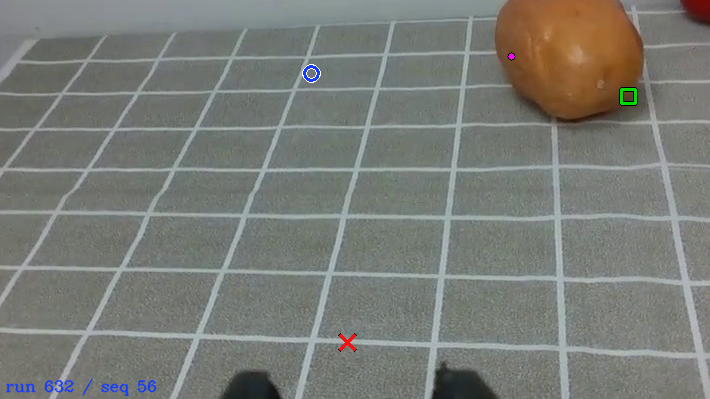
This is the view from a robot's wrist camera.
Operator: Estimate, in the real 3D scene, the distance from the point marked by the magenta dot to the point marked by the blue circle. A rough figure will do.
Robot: 12 centimetres.
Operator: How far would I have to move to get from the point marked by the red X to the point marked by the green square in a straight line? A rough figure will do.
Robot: 20 centimetres.
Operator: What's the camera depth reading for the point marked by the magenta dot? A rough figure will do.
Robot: 46 centimetres.
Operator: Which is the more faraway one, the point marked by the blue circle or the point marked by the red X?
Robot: The point marked by the blue circle.
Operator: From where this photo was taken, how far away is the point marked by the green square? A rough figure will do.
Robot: 45 centimetres.
